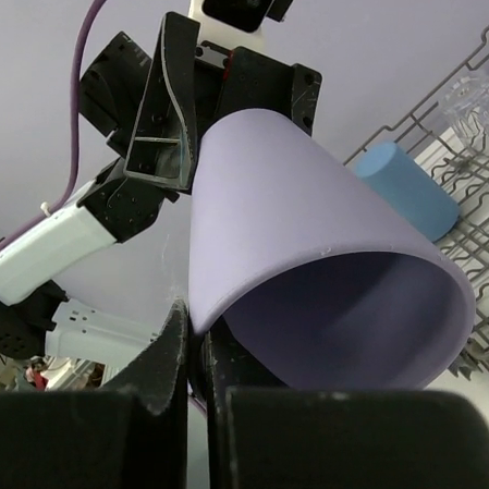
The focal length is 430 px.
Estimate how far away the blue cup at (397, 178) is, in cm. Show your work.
True size ~ 14.4 cm
Edges: (367, 151), (451, 227)
Size in pixels = sqrt((451 - 367)**2 + (227 - 151)**2) = 113 px
Distance from the camera = focal length * true size / size in pixels = 430 * 14.4 / 113 = 54.8 cm
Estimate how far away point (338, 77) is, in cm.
69.7
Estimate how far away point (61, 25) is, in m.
0.643
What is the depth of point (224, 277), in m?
0.114
